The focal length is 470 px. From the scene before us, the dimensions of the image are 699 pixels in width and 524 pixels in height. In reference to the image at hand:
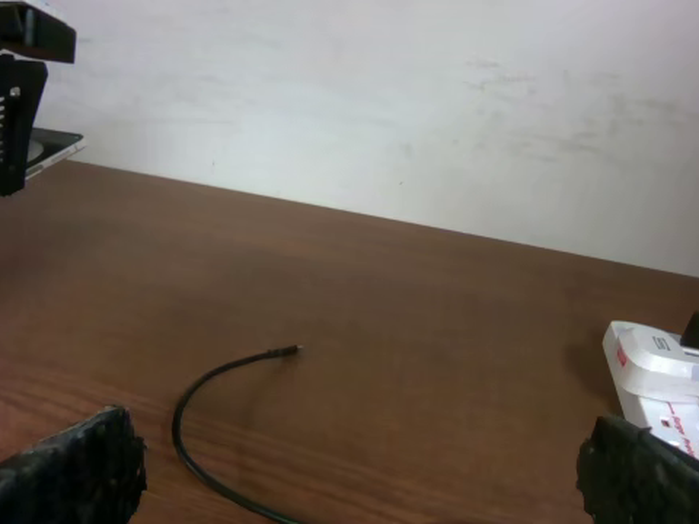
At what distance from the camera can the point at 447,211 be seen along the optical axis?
615mm

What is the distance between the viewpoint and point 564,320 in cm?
46.1

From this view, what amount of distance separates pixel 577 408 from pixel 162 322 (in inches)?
13.43

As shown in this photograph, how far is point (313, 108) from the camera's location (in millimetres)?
598

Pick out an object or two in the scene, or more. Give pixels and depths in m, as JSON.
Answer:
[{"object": "pale wall", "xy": [412, 88], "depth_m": 0.557}]

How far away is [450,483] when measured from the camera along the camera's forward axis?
288 mm

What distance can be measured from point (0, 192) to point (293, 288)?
0.246 metres

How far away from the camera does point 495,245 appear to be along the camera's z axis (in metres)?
0.601

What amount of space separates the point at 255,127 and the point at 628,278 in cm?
50.5

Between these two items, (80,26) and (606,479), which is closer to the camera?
(606,479)

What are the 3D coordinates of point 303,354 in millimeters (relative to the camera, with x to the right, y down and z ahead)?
(-36, 74, 383)

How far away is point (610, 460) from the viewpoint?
85mm

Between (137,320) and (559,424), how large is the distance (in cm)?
34.4

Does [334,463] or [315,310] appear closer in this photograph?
[334,463]

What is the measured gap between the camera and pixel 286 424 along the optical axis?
0.319 metres

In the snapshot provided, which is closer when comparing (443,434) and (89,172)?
(443,434)

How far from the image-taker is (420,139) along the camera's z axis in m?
0.582

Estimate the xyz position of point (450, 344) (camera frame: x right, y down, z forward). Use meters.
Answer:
(0.089, 0.072, 0.411)
